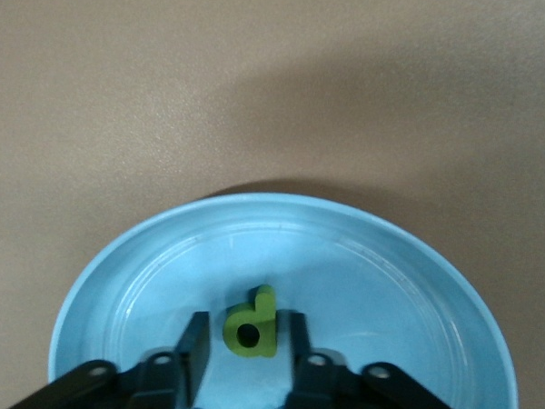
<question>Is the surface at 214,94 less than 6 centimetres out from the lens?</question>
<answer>No</answer>
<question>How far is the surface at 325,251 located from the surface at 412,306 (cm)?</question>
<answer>4.5</answer>
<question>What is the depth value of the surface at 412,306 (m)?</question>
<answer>0.152</answer>
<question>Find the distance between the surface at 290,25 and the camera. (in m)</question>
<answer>0.136</answer>
